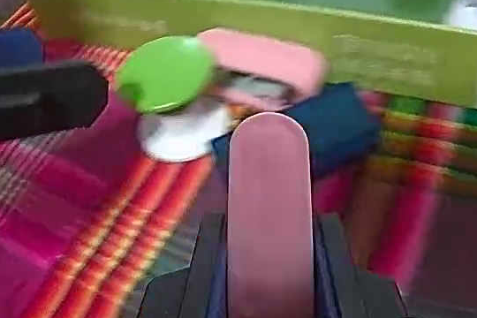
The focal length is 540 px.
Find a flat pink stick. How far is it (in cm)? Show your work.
Location: (268, 190)
Opposite edges: (227, 223), (311, 222)
Apparent size = √((311 - 227)² + (223 - 222)²) = 84 px
True size ≈ 1.8 cm
Distance from the camera = focal length · true size / apparent size = 540 · 1.8 / 84 = 11.6 cm
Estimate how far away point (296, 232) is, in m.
0.109
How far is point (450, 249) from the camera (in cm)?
14.7
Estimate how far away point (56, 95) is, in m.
0.135
